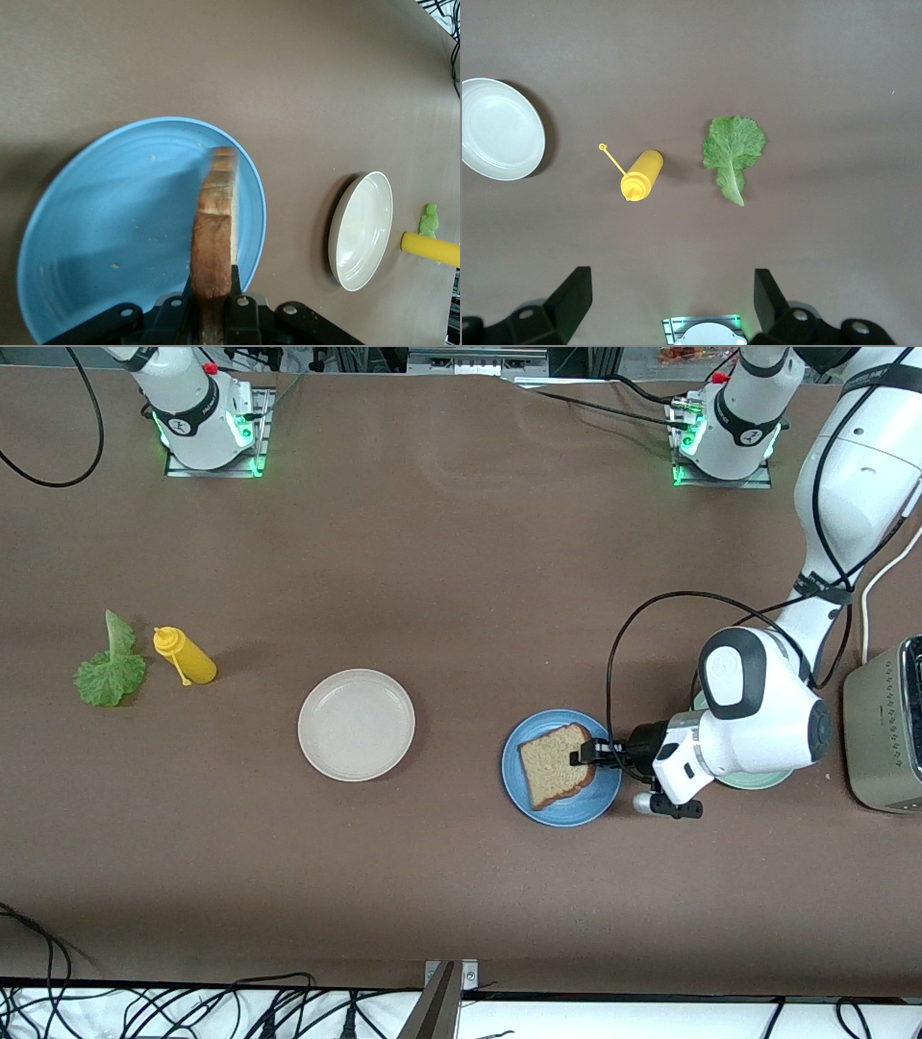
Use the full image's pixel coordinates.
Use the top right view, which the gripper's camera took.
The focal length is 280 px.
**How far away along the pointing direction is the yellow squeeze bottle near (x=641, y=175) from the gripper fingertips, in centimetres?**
About 26.8 cm along the axis.

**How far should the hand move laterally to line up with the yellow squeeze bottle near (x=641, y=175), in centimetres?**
6.6 cm left or so.

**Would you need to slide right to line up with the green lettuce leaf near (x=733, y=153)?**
yes

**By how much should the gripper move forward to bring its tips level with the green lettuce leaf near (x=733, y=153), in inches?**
14.5 in or so.

